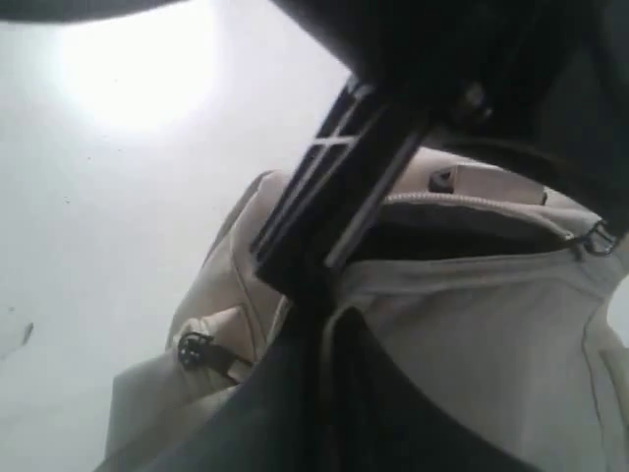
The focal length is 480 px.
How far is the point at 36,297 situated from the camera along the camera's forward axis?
37.1cm

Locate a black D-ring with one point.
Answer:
(192, 348)

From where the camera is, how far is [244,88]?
0.59m

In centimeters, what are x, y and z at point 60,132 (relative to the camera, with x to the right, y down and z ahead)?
(-25.2, -8.2, 48.6)

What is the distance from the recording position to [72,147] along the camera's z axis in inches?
18.73

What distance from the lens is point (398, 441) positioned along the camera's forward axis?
0.213 feet

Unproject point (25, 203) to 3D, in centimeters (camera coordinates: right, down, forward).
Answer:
(-24.9, -1.0, 42.3)

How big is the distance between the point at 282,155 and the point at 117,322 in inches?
9.54

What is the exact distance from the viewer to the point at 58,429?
316mm

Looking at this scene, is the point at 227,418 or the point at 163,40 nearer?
the point at 227,418

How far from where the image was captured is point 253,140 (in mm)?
533

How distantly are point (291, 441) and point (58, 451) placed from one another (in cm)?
31.1

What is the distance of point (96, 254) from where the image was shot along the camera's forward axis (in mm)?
404

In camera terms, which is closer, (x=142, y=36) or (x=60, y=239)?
(x=60, y=239)

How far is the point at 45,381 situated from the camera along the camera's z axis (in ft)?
1.09

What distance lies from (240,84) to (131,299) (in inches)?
12.46

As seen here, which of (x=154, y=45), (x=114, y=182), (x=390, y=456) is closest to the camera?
(x=390, y=456)

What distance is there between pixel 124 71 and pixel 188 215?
23.3 centimetres
